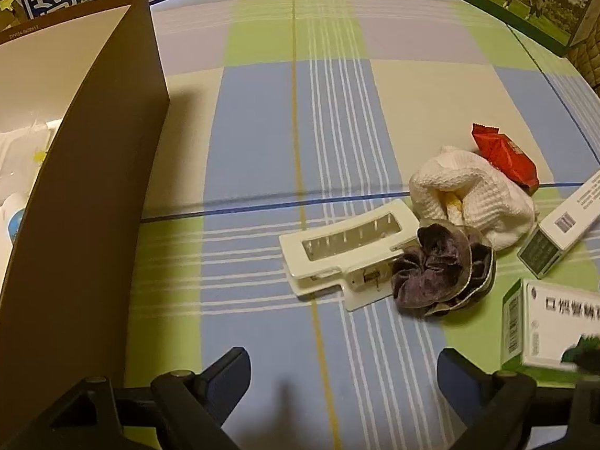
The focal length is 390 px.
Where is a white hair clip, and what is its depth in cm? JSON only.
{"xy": [349, 252], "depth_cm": 22.1}
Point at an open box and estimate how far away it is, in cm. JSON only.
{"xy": [76, 220], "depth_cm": 15.1}
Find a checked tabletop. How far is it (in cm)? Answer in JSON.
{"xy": [333, 100], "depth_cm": 32.1}
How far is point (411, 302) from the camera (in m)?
0.212
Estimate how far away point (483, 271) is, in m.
0.206
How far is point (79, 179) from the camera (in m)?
0.153
